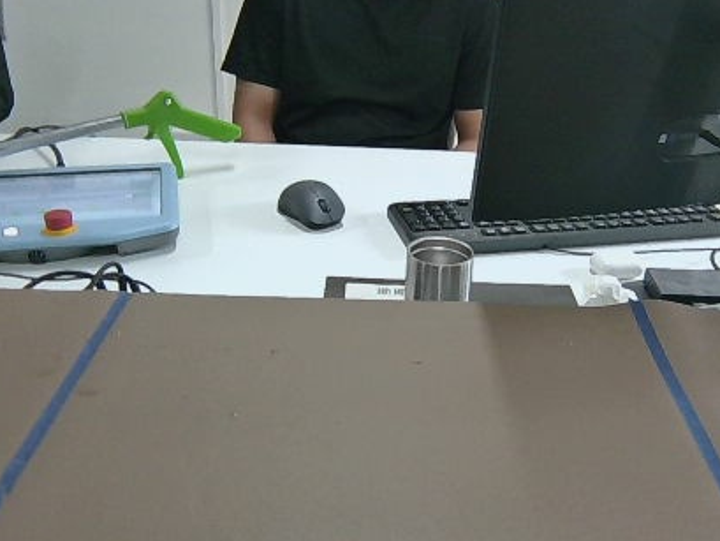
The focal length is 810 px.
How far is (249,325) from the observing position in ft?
1.97

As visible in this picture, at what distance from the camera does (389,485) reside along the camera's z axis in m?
0.45

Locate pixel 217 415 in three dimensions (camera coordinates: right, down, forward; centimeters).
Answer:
(-8.6, 8.8, 50.5)

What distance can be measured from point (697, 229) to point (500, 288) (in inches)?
15.93

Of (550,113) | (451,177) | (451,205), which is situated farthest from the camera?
(451,177)

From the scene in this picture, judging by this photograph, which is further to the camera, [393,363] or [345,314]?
[345,314]

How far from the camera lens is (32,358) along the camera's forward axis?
0.56 meters

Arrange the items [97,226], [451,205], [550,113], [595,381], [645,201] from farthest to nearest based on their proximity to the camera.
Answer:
[451,205]
[97,226]
[645,201]
[550,113]
[595,381]

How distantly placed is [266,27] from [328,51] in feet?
0.40

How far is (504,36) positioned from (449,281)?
0.20m

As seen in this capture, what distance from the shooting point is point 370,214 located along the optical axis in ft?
3.47

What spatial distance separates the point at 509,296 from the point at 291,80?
0.88 meters

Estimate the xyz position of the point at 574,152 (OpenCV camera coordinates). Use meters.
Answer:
(0.185, -0.102, 0.688)

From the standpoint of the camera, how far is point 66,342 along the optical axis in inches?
22.72

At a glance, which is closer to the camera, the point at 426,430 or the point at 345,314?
the point at 426,430

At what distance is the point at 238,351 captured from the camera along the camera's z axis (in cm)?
56.9

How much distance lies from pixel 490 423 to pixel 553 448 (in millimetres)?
42

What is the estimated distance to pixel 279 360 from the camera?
1.839 feet

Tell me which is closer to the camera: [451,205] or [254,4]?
[451,205]

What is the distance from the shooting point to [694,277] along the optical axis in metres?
0.85

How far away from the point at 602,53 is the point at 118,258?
22.12 inches

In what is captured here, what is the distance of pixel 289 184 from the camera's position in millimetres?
1148

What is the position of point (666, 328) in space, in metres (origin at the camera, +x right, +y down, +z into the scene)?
(0.234, 0.044, 0.607)
